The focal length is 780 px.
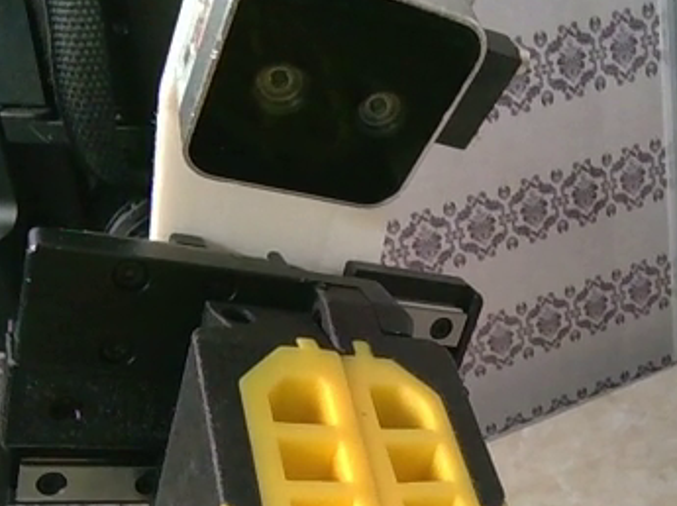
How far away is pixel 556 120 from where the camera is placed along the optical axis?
774 mm

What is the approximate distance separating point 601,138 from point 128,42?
677 mm

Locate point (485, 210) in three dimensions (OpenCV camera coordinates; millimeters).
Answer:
(150, -42, 784)

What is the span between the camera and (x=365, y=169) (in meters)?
0.149

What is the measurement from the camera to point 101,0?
0.645ft

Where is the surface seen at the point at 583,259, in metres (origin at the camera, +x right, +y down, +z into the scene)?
(0.270, 0.007, 0.832)

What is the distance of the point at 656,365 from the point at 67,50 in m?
0.854

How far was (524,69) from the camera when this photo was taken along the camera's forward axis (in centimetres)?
74.9

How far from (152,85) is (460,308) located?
9.7cm

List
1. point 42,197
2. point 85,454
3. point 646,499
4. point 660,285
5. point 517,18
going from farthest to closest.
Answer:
point 660,285 > point 517,18 > point 646,499 > point 42,197 > point 85,454

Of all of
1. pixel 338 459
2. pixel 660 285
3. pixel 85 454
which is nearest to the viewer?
pixel 338 459

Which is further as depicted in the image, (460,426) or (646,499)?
(646,499)

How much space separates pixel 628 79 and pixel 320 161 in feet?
2.366

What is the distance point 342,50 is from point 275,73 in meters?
0.011

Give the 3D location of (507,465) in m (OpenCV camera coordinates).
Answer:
(0.167, 0.210, 0.734)

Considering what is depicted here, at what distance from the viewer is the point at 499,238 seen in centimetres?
79.7

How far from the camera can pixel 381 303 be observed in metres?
0.155

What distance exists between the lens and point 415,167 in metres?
0.152

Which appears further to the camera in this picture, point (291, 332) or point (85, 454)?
point (85, 454)

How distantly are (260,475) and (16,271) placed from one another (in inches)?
5.51

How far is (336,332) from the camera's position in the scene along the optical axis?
143 millimetres

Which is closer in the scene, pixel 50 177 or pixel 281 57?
pixel 281 57

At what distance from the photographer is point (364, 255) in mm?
180
